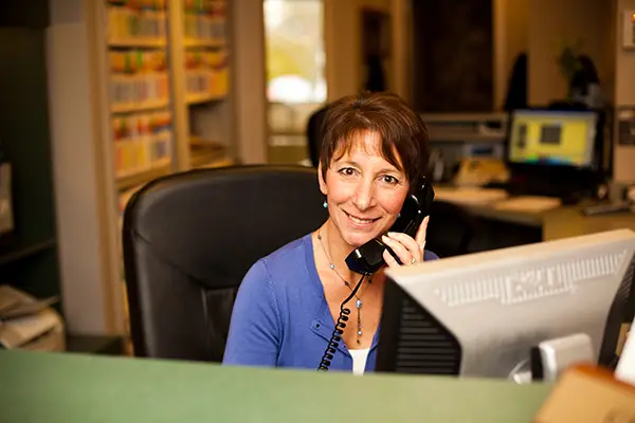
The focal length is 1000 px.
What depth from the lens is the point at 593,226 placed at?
3.91 m

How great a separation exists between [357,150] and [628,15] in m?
2.90

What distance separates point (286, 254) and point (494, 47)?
825 cm

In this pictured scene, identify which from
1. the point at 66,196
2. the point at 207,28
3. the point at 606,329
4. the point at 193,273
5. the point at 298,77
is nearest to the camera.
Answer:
the point at 606,329

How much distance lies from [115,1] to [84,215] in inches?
43.7

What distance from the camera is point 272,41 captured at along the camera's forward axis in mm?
9289

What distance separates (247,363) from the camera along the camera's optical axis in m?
1.87

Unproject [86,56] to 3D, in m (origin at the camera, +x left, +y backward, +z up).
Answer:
(0.99, -4.27, 0.66)

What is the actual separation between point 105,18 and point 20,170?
2.57ft

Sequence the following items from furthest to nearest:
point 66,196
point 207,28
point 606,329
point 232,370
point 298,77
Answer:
1. point 298,77
2. point 207,28
3. point 66,196
4. point 606,329
5. point 232,370

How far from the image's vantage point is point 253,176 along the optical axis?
2293mm

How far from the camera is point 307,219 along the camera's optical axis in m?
2.32

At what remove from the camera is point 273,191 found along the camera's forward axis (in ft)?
7.55

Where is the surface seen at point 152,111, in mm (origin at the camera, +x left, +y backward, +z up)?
(881, -5344, 535)

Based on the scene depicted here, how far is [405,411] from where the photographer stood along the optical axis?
102cm

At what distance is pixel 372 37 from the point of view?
8.93 meters

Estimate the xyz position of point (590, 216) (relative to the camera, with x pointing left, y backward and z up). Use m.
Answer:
(-1.15, -4.20, -0.02)

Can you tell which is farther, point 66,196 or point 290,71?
point 290,71

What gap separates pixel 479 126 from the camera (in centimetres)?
556

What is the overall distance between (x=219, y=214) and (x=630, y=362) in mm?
1297

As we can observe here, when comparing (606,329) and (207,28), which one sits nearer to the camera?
(606,329)

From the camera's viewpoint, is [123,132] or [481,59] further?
[481,59]

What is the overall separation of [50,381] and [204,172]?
117 centimetres
